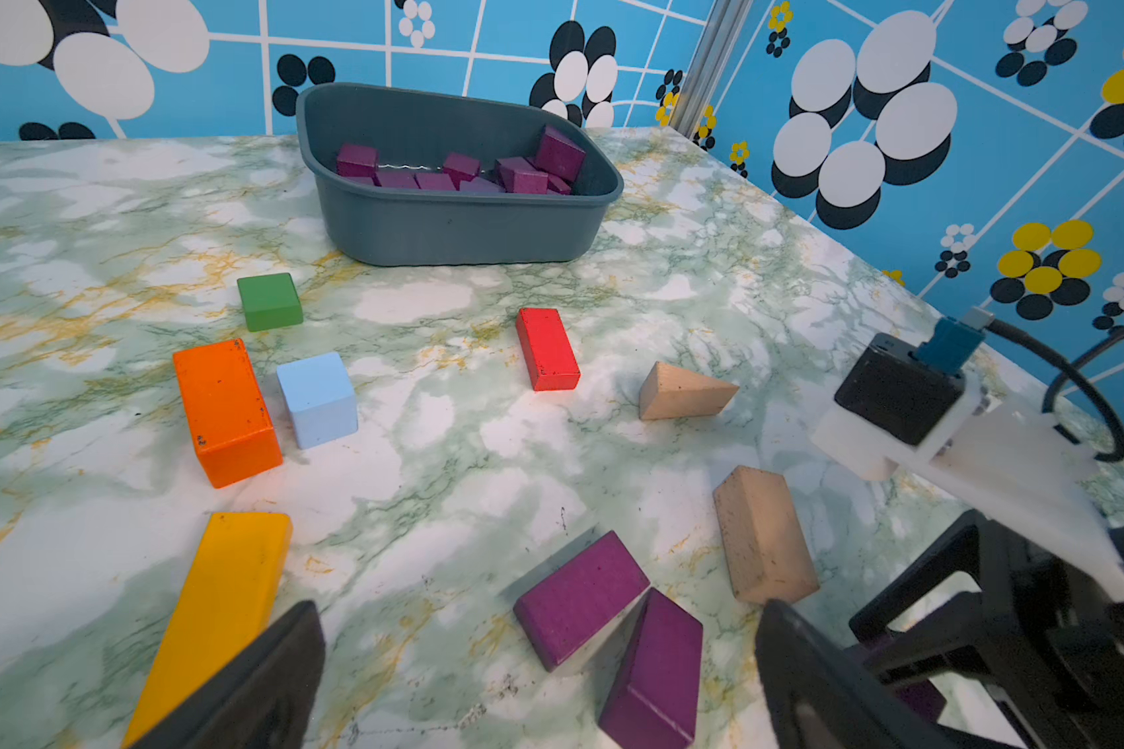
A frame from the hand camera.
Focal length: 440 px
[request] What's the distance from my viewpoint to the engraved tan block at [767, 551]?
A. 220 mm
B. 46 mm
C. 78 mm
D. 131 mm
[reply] A
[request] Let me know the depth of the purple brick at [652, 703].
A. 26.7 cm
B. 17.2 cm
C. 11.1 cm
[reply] B
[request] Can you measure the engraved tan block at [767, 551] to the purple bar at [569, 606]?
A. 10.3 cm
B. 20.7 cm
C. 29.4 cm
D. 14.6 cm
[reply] A
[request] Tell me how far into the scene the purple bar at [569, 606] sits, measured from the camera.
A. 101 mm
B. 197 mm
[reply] B
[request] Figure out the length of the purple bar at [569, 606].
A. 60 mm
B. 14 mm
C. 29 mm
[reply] A
